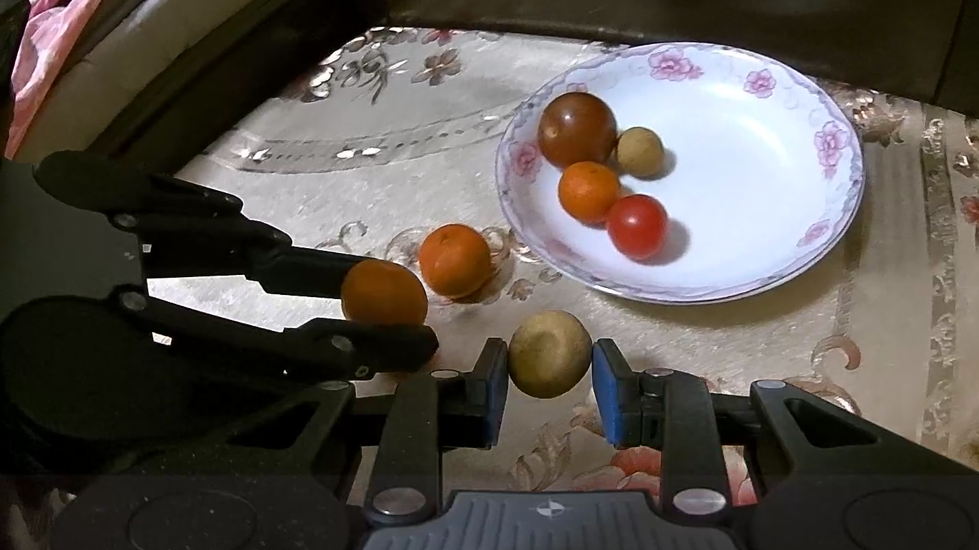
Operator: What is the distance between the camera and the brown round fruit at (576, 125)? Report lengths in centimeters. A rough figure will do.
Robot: roughly 25 cm
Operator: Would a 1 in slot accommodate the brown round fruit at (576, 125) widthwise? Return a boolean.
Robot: false
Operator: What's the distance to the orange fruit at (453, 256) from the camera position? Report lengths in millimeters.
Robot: roughly 231 mm
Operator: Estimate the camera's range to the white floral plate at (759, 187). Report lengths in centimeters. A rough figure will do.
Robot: roughly 25 cm
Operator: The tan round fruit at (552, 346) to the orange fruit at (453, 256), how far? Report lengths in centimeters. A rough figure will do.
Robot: roughly 11 cm
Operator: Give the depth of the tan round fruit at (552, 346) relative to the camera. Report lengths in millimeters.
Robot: roughly 134 mm
